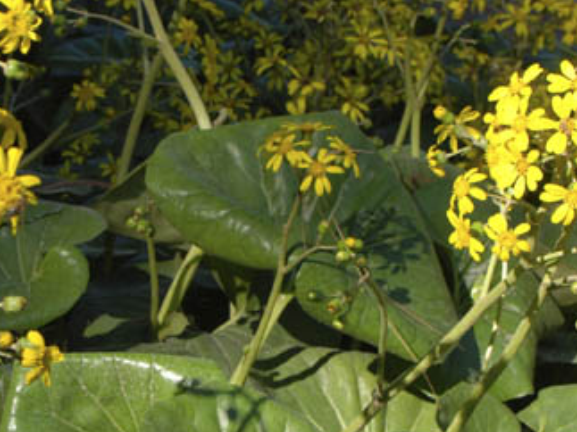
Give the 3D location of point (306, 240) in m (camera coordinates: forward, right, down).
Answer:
(2.30, 0.03, 0.04)

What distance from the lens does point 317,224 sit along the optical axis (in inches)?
93.4

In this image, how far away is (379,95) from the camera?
341 cm

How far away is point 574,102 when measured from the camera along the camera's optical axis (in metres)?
1.84

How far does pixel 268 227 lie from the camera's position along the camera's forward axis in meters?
2.27

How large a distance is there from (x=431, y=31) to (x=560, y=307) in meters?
2.20

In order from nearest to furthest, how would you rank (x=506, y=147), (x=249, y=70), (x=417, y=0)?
(x=506, y=147)
(x=417, y=0)
(x=249, y=70)

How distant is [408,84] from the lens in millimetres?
2847

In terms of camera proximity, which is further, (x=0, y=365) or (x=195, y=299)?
(x=195, y=299)

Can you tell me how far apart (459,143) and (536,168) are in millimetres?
1095

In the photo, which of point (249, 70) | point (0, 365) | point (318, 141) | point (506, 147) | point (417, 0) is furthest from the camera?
point (249, 70)

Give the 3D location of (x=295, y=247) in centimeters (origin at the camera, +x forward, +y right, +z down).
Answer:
(228, 1, 5)

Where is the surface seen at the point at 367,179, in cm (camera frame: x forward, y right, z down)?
(243, 13, -6)

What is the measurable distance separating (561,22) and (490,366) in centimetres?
156

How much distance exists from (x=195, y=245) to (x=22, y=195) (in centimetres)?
93

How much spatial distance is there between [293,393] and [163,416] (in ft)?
1.43

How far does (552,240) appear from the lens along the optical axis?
2632 millimetres

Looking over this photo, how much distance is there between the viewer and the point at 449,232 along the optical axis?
2474mm

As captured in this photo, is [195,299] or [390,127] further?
[390,127]

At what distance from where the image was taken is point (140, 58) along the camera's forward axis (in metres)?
3.76

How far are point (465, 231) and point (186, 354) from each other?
618 millimetres

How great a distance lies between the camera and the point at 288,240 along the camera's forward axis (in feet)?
7.17

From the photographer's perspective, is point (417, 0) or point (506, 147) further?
point (417, 0)
